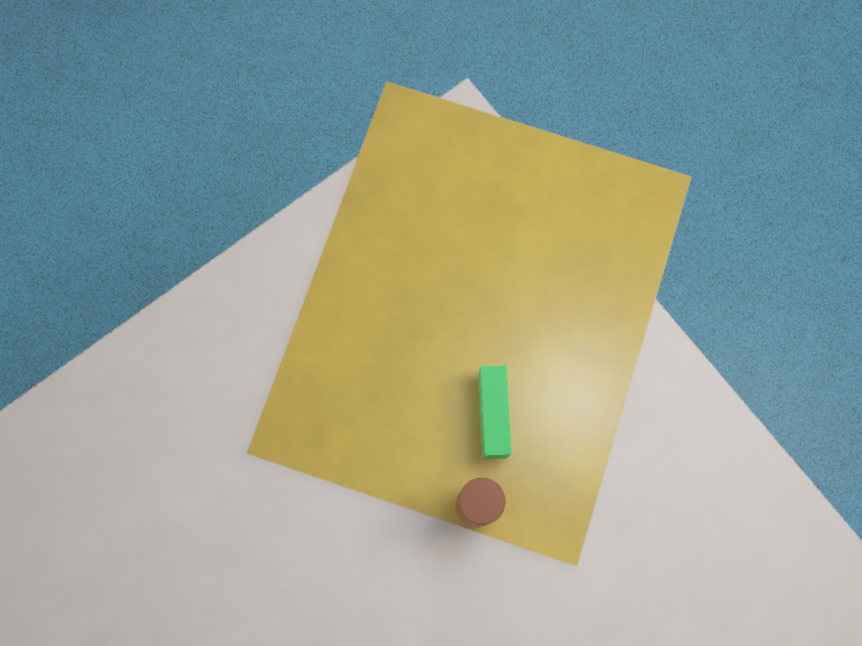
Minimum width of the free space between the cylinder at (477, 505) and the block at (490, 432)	23 millimetres
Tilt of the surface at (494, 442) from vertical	90°
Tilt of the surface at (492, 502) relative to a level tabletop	0°
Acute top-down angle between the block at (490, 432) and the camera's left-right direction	88°
